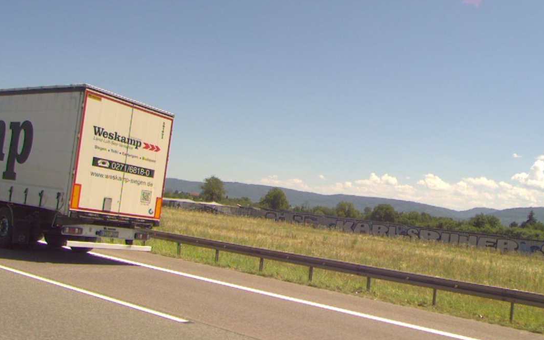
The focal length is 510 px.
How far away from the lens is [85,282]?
993 cm

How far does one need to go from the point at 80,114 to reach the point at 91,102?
0.48 metres

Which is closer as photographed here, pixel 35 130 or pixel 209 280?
pixel 209 280

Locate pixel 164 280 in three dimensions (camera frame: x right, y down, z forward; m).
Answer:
(-2.34, 2.38, 11.52)

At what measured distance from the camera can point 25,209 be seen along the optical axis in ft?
47.4

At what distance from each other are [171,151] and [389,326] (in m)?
6.98

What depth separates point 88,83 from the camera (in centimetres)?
1234

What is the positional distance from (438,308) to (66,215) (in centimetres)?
958

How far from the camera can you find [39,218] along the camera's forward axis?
13178 millimetres

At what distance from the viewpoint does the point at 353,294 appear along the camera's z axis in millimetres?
13119

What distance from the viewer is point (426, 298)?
14928 millimetres

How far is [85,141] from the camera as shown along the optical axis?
12.2 metres

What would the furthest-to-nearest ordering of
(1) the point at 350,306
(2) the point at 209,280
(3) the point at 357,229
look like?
(3) the point at 357,229 > (2) the point at 209,280 > (1) the point at 350,306

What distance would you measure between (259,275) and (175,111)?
521 centimetres

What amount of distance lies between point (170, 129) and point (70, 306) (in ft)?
20.5

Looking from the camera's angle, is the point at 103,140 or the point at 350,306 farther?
the point at 103,140

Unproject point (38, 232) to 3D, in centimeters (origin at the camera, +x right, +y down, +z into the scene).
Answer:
(-557, 151, 1304)

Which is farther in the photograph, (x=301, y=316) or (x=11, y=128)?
(x=11, y=128)

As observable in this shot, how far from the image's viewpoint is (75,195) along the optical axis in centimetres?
1204

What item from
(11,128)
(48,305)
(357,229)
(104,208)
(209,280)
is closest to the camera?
(48,305)

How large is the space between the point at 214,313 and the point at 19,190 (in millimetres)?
7746

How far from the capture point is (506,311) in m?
13.2

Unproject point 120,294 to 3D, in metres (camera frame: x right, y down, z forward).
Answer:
(-2.55, 2.06, 8.89)
